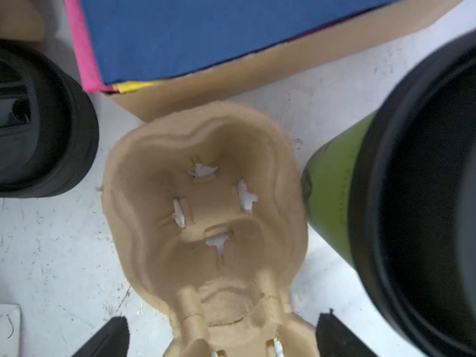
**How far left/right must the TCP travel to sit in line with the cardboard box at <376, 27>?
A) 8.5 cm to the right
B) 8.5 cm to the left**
A

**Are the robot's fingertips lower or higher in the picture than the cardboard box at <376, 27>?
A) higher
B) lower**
B

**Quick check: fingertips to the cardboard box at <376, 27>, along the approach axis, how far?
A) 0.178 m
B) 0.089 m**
B

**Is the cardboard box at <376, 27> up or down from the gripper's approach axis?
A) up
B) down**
A

